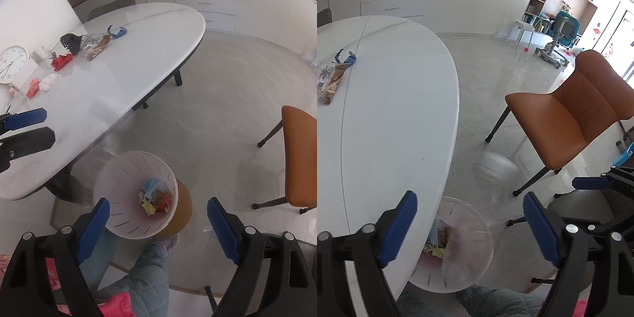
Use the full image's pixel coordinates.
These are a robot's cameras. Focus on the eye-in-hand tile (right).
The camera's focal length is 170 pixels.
A straight line from pixel [515, 176] to the brown chair seen at [578, 116] would be 56.8 cm long.
The depth gap between the white bin seen at [444, 276] and the farther brown chair seen at [578, 116] is 43.3 cm.
From where the picture was taken, pixel [575, 161] is about 137.4 cm away.
The image puts the blue scrap seen at [349, 59] at a depth of 26.1 cm.
The depth at pixel [395, 143] is 21.8 cm.
